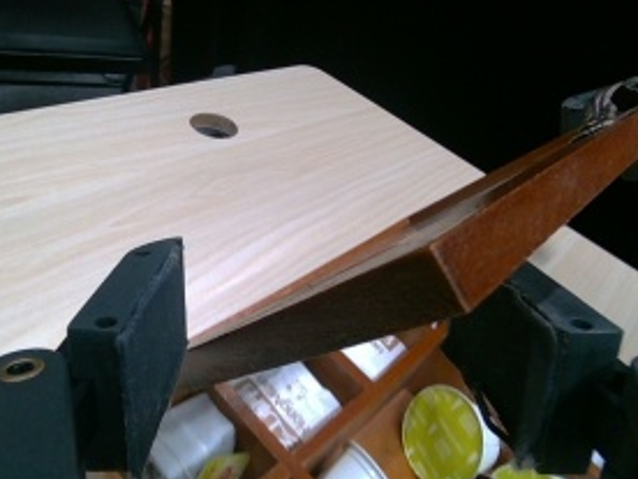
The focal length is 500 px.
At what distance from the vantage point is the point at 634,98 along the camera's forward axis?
284mm

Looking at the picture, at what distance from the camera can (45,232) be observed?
13.14 inches

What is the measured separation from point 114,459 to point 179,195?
0.36m

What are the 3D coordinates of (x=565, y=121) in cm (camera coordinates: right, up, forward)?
(13.9, 6.7, 29.7)

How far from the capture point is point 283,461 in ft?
0.70

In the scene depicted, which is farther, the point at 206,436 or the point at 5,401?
the point at 206,436

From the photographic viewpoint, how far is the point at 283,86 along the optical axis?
632mm

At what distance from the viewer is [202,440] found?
21.4cm

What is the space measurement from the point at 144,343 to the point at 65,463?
0.03m

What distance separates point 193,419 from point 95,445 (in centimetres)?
16.4

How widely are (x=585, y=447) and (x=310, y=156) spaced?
0.47m

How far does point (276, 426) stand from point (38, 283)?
0.583ft

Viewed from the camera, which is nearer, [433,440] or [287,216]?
[433,440]

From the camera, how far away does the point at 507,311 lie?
81 mm

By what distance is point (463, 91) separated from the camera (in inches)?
38.14

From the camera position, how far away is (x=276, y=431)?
0.24 meters

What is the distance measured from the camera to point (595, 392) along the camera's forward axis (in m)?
0.07

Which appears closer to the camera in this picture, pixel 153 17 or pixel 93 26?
pixel 93 26

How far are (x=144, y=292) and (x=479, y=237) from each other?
48 millimetres

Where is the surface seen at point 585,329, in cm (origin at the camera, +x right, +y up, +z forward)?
(3.5, -1.2, 6.9)

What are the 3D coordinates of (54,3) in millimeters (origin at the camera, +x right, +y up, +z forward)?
(-598, 533, 1094)

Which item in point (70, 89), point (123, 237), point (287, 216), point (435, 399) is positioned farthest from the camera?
point (70, 89)

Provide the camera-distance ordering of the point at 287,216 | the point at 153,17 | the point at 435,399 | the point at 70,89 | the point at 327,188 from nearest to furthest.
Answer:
the point at 435,399, the point at 287,216, the point at 327,188, the point at 153,17, the point at 70,89
